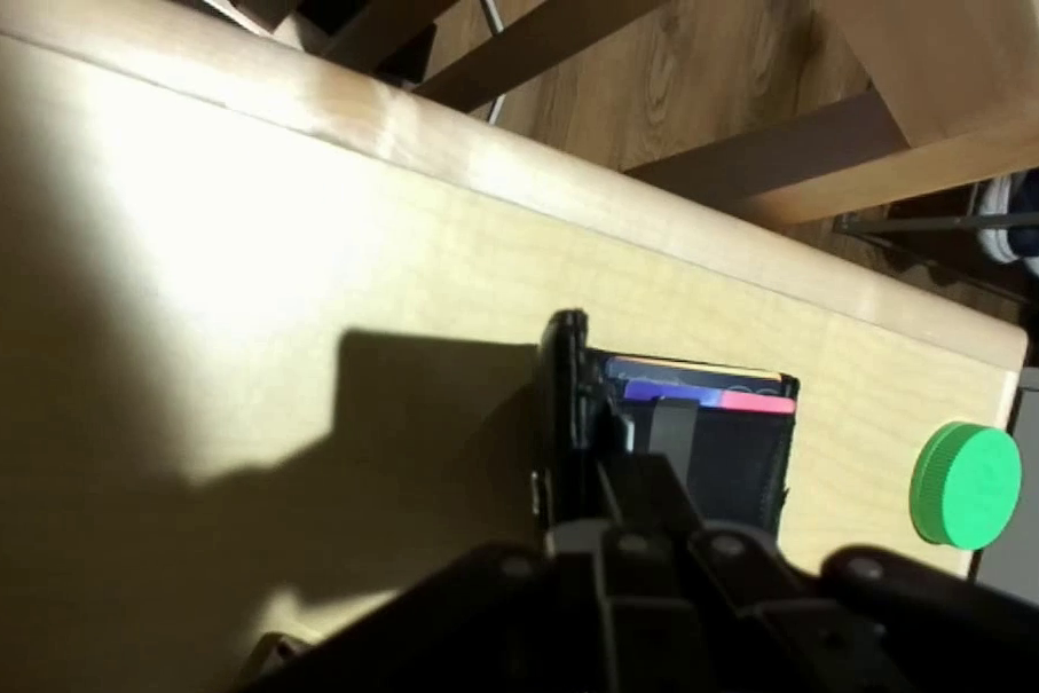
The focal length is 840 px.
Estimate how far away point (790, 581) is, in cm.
11.9
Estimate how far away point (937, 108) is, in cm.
27.6
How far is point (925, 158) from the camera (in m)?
0.30
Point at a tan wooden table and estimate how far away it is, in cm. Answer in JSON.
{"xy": [447, 264], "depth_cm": 26.8}
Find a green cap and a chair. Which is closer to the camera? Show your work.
Green cap: pixel (968, 487), depth ≈ 40.3 cm
Chair: pixel (997, 92), depth ≈ 26.0 cm
Comparison: 26.0 < 40.3
Answer: chair
